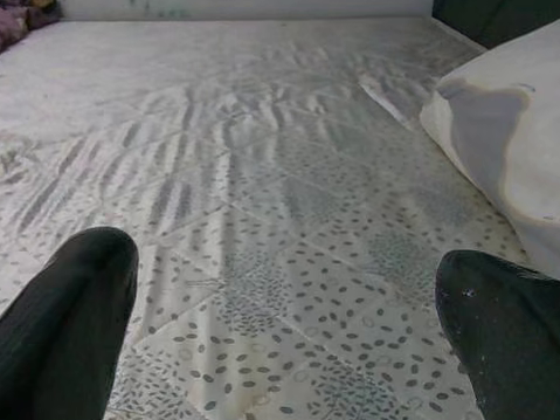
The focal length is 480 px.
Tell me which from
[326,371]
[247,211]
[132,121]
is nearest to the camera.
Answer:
[326,371]

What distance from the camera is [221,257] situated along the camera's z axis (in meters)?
0.46

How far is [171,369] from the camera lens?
1.120ft

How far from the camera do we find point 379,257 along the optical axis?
0.47 meters

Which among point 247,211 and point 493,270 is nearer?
point 493,270

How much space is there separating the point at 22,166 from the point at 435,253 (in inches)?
20.40

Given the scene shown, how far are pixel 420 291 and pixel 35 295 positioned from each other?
1.300ft

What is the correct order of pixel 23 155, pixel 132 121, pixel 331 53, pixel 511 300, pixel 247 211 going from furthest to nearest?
pixel 331 53 → pixel 132 121 → pixel 23 155 → pixel 247 211 → pixel 511 300

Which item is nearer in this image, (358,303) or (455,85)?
(358,303)

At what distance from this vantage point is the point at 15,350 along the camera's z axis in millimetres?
60

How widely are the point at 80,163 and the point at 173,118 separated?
18.4 cm

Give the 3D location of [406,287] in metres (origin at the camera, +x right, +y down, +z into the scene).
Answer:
(0.113, 0.070, 0.431)

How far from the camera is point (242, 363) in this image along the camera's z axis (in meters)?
0.35

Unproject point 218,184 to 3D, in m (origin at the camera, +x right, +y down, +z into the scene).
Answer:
(-0.076, -0.031, 0.580)

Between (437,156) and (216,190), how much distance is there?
0.32 metres

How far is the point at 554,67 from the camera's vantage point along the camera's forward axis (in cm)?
50.7

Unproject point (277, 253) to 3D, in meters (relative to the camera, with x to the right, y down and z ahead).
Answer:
(-0.003, 0.043, 0.466)

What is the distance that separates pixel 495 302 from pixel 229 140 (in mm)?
627

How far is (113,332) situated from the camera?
0.09 meters

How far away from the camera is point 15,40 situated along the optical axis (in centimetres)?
114.3

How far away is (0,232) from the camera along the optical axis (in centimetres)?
48.2

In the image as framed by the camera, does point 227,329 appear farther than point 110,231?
Yes

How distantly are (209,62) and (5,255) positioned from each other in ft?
2.24
